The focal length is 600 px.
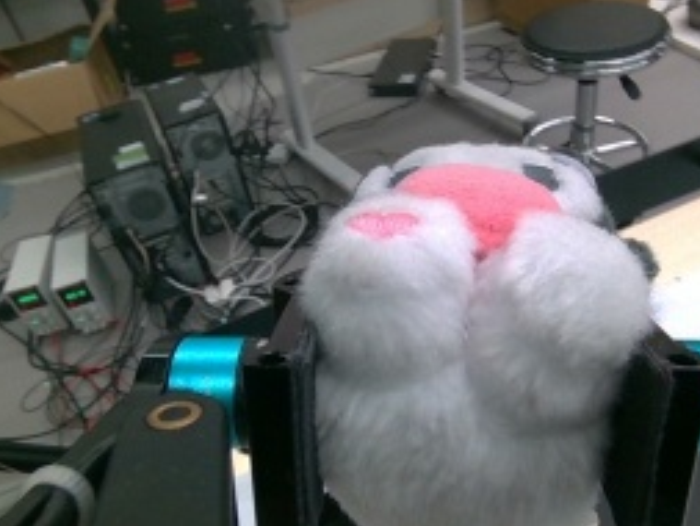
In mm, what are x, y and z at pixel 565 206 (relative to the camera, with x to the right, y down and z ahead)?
(41, -11, 110)

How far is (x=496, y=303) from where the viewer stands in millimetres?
81

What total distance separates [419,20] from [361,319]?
6.588 feet

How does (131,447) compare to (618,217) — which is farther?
(618,217)

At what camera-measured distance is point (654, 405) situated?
73 mm

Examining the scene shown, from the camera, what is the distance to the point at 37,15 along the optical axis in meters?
2.507

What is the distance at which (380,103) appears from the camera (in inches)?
86.03

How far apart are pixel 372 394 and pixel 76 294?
1472 millimetres

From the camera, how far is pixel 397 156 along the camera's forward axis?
73.97 inches

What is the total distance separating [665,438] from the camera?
75 mm

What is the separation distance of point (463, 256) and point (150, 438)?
47mm

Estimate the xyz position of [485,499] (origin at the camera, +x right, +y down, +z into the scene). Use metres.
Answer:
(0.019, 0.032, 0.080)

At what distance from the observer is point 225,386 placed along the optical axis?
3.31 inches

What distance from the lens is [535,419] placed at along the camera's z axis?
0.079 m

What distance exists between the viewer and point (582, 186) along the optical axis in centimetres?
12.2

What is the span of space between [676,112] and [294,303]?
209.0cm

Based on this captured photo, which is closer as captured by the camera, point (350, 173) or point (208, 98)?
point (208, 98)

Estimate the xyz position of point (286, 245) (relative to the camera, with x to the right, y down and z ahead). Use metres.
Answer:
(-0.164, -0.046, 1.599)

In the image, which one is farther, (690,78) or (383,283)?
(690,78)

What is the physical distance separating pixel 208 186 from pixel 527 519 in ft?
5.251

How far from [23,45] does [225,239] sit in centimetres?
121.6

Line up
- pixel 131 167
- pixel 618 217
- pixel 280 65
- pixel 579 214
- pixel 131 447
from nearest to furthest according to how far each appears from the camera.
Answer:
pixel 131 447 < pixel 579 214 < pixel 618 217 < pixel 131 167 < pixel 280 65

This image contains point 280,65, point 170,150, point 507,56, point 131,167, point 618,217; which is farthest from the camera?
point 507,56
